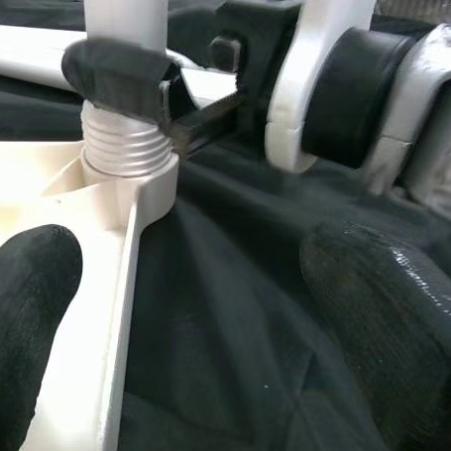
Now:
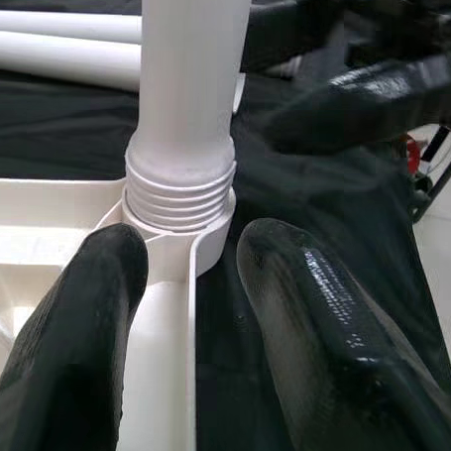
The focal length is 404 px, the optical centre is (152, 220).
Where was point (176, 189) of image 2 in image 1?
moved
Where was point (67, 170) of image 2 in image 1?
hidden
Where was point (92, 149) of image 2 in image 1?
hidden
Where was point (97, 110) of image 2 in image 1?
hidden
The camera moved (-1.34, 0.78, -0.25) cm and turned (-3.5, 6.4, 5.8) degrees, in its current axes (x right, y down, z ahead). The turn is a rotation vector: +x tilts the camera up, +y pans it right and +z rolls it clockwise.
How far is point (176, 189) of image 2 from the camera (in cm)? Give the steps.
Same point in image 1: it moved, so can't triangulate
Depth by eye ~ 17.5 cm
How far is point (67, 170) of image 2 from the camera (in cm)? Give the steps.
Same point in image 1: hidden, so can't triangulate
Depth by eye ~ 28.3 cm
